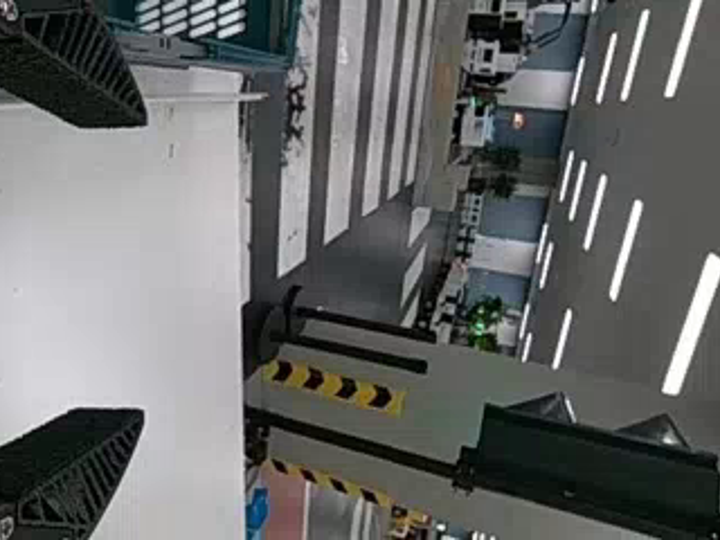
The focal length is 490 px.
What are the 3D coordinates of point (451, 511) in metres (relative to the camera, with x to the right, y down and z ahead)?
(0.483, 1.297, 2.643)

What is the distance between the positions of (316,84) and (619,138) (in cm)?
620.4

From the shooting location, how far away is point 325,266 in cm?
349.4

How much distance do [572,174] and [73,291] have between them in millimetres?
12072

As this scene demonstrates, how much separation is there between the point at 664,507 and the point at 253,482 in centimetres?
197.3

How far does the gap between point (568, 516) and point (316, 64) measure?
8.841 feet

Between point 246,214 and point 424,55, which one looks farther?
point 424,55

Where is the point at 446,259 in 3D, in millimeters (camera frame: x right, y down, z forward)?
(2319, -280, 13423)

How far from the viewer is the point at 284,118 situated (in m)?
2.446

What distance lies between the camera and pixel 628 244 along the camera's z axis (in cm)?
586.3

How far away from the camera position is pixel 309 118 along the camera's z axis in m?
2.736

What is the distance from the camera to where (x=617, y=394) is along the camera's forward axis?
285.9cm

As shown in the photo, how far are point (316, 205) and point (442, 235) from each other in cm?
863.2

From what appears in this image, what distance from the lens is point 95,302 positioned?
43.4 centimetres

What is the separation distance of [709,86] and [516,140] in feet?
32.323

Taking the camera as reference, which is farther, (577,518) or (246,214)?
(577,518)

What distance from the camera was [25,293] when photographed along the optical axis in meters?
0.362

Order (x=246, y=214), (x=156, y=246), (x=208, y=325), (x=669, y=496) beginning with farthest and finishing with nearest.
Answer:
(x=246, y=214), (x=669, y=496), (x=208, y=325), (x=156, y=246)

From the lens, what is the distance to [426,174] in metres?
6.713

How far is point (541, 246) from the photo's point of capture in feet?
45.464

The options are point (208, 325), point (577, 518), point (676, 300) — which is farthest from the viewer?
point (676, 300)

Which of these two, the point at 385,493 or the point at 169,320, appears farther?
the point at 385,493

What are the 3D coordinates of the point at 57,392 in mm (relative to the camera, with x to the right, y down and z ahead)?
(-265, 107, 408)
